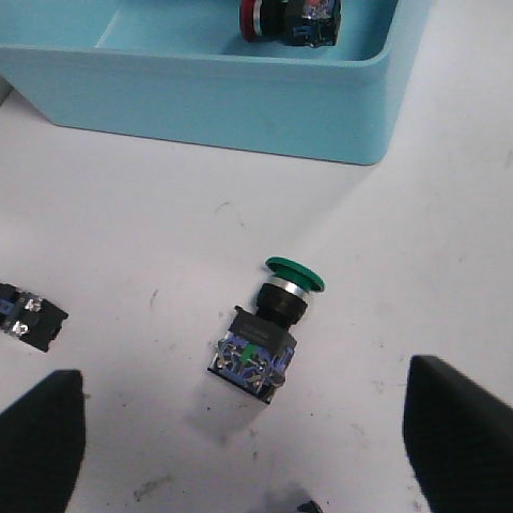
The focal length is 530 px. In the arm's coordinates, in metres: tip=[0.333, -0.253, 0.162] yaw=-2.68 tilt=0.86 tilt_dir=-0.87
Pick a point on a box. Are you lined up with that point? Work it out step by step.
Box: pixel (228, 105)
Spot straight below the gripper: (336, 455)
Offset right in the picture ≈ -0.055 m
Offset up in the picture ≈ 0.198 m
Picture right, in the arm's axes = (cos(yaw), sin(yaw)) = (cos(-2.68), sin(-2.68)) = (-0.895, -0.445)
Picture up, in the arm's axes = (-sin(yaw), cos(yaw)) = (0.445, -0.895)
Move = offset right · picture right + offset up · picture up = -0.055 · (-0.895, -0.445) + 0.198 · (0.445, -0.895) = (0.137, -0.153) m
Target = tip + move = (0.333, -0.253) + (0.137, -0.153) = (0.470, -0.406) m
Length of the move = √(0.137² + (-0.153)²) = 0.205 m
Lined up (within 0.02 m)? 0.205 ≥ 0.02, so no
